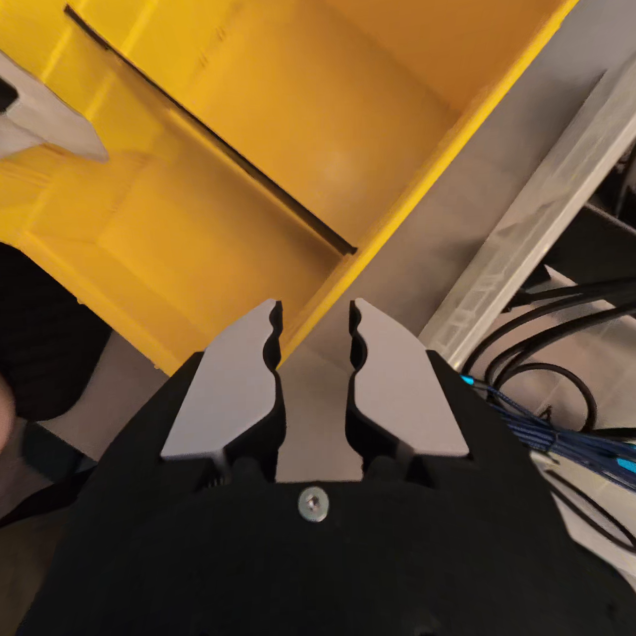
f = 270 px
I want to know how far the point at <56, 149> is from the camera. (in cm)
17.3 cm.
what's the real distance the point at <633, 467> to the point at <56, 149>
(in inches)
17.0 in.
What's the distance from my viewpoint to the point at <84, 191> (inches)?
7.9 in.
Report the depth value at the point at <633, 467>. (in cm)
17.6 cm.
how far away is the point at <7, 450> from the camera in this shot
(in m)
1.135 m.
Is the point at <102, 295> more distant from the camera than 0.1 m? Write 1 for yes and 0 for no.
1
